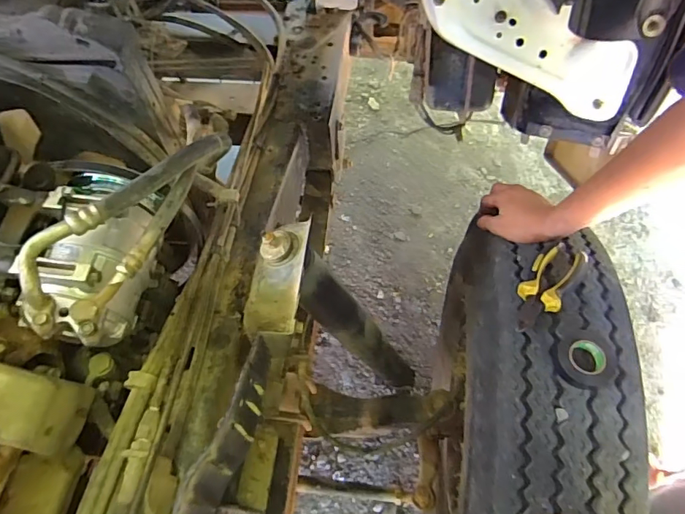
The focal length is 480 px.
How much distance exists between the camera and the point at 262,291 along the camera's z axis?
1.952ft

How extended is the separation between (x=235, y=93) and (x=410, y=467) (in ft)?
3.244

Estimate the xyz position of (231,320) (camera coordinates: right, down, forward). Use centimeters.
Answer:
(-15.6, 8.8, 67.7)

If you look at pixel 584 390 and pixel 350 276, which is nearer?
pixel 584 390

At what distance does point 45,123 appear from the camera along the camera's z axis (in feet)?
2.437

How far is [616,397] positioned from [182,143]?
0.724 m

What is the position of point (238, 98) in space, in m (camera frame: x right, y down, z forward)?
(-0.224, -0.342, 1.039)

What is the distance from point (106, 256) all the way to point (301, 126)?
537 mm

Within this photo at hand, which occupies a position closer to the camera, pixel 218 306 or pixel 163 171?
pixel 163 171

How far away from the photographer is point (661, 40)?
0.637m

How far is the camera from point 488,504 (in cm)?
55.5

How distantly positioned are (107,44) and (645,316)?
56.36 inches

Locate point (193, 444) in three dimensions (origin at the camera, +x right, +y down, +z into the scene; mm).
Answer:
(-182, 229, 591)

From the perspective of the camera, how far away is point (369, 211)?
1590 millimetres

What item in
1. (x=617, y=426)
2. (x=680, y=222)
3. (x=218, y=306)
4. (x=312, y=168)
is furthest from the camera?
(x=680, y=222)

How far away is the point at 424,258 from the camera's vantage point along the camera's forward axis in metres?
1.493

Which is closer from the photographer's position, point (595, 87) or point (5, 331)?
point (5, 331)

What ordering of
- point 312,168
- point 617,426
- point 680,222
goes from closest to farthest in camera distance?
point 617,426 → point 312,168 → point 680,222

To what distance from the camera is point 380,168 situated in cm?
166.8

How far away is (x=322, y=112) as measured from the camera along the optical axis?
98.4 cm

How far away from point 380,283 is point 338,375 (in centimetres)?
30.6

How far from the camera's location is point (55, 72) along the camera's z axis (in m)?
0.630

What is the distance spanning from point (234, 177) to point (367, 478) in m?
0.845
